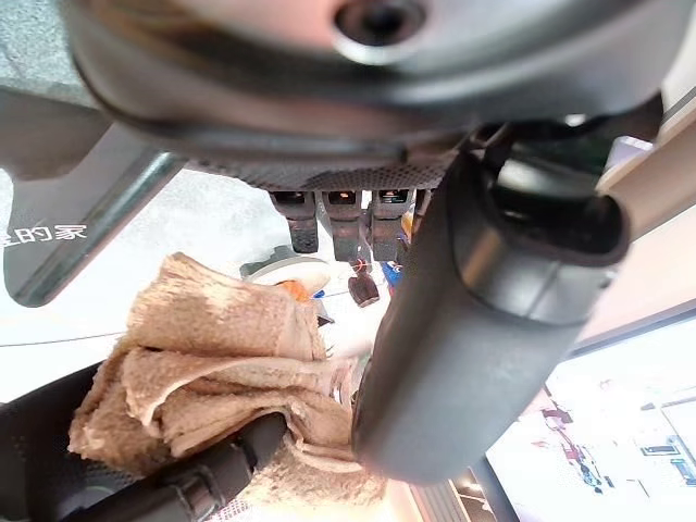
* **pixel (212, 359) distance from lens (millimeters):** 132
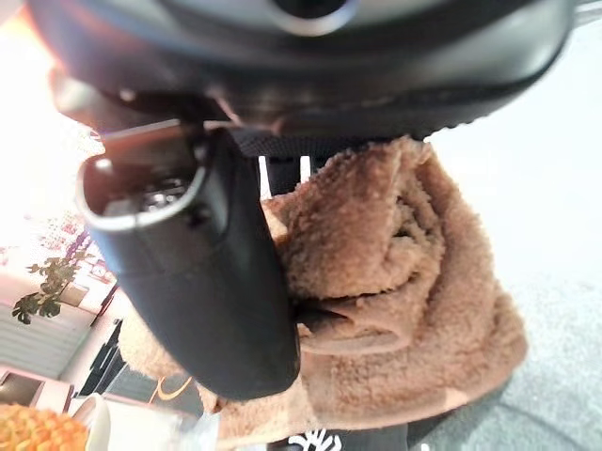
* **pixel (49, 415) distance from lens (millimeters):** 312
